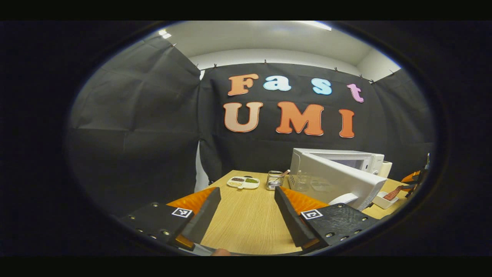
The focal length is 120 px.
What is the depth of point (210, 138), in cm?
109.6
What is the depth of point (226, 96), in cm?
103.7
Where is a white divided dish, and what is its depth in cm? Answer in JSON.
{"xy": [241, 185], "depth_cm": 57.3}
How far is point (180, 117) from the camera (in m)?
0.902
